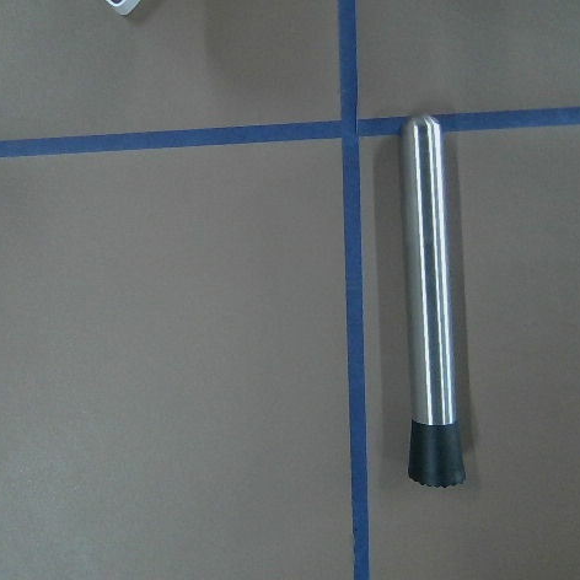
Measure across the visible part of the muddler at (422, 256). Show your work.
Actual size ≈ 21.1 cm
Edges: (414, 117), (437, 486)
Size in pixels = √((437 − 414)² + (486 − 117)²) = 370 px
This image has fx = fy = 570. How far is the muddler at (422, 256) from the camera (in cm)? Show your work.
Distance from the camera = focal length × actual size / size in pixels = 570 × 21.1 / 370 = 32.5 cm
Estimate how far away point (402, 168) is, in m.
0.326
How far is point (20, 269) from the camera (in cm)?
35.7
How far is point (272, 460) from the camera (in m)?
0.359
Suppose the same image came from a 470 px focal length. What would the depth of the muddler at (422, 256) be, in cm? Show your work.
Distance from the camera = focal length × actual size / size in pixels = 470 × 21.1 / 370 = 26.8 cm
